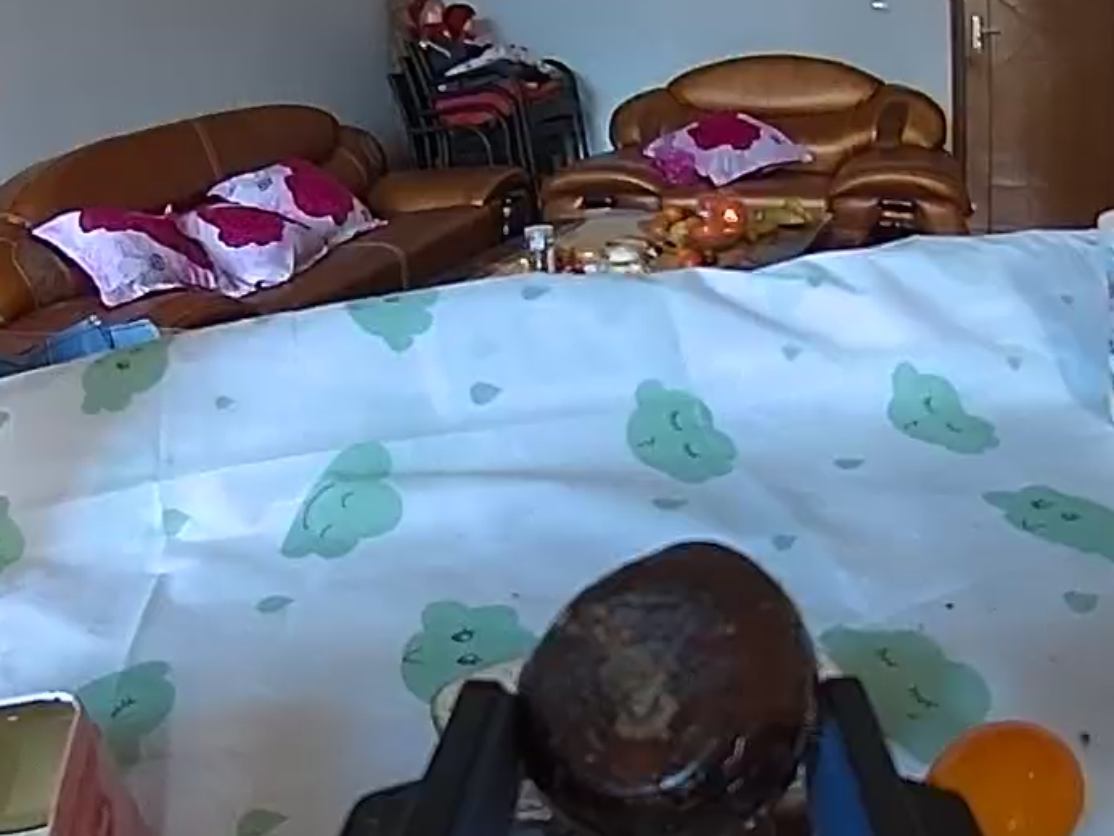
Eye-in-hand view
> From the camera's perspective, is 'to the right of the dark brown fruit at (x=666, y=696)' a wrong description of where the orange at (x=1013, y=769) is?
no
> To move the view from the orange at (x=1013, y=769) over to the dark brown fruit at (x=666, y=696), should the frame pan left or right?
left
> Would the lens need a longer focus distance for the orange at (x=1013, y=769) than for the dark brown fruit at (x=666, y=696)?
yes
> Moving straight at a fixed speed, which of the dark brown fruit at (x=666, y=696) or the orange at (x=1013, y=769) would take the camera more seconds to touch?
the orange
